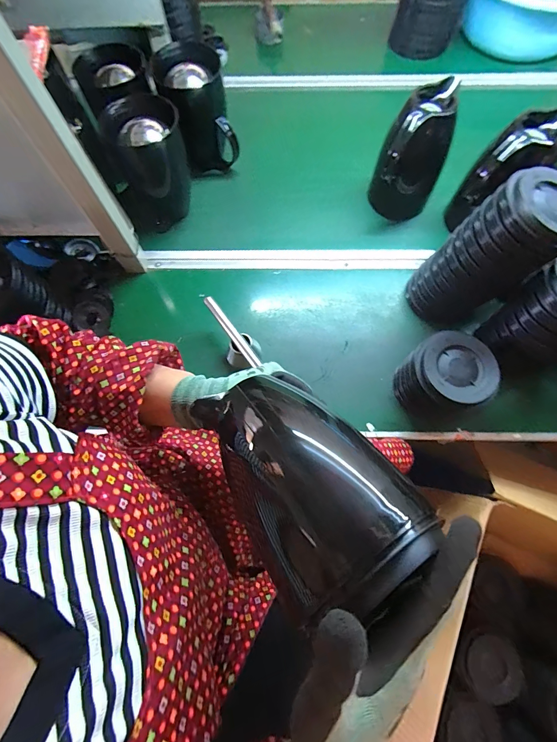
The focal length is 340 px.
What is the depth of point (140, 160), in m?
0.596
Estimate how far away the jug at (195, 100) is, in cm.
68.1
